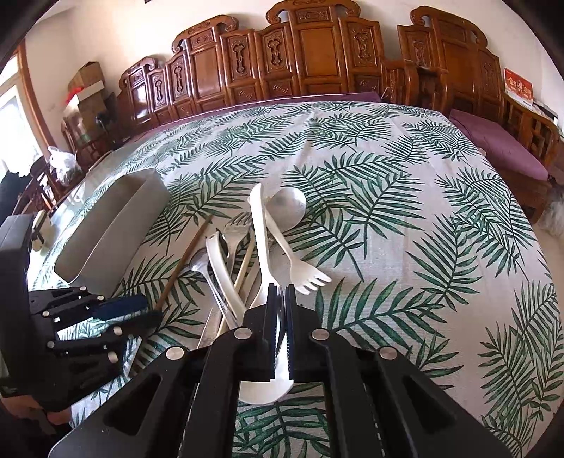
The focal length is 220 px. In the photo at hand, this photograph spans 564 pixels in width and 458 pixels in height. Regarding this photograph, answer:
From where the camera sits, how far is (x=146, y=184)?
246 millimetres

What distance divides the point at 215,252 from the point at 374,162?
0.773 ft

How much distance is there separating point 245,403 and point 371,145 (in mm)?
360

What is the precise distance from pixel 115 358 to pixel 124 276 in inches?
5.67

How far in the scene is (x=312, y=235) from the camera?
0.667 feet

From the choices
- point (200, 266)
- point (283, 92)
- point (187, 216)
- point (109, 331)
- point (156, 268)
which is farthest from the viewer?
point (283, 92)

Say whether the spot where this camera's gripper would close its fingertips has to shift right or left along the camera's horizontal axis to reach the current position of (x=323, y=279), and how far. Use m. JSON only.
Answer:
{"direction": "right", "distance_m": 0.033}

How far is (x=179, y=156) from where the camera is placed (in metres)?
0.414

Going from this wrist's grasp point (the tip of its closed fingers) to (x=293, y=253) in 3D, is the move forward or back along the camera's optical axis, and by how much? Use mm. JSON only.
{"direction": "forward", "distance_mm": 58}

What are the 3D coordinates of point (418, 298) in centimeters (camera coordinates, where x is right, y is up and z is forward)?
(10.8, -4.8, 14.1)

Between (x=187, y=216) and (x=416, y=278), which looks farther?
(x=187, y=216)

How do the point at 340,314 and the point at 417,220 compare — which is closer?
the point at 340,314

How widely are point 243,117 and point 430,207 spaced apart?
500 millimetres

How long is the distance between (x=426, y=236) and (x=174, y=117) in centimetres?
167.7

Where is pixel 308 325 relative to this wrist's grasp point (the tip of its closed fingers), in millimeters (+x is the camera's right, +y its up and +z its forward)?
(11, 0, -44)

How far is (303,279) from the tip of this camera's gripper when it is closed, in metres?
0.047

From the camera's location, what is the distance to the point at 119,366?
97mm

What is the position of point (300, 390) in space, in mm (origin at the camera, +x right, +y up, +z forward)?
(13, -101, 117)

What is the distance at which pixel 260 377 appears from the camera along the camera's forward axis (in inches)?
2.54

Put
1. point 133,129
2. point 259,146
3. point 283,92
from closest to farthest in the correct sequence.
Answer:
point 259,146 → point 283,92 → point 133,129

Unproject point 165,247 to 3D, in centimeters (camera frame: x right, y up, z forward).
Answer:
(-13.6, -1.2, 23.1)

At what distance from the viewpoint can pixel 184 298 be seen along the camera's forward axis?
7.11 inches

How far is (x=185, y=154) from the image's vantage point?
1.331 feet

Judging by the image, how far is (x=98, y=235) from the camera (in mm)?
263

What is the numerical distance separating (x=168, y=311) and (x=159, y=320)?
1.3cm

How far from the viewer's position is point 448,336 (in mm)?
114
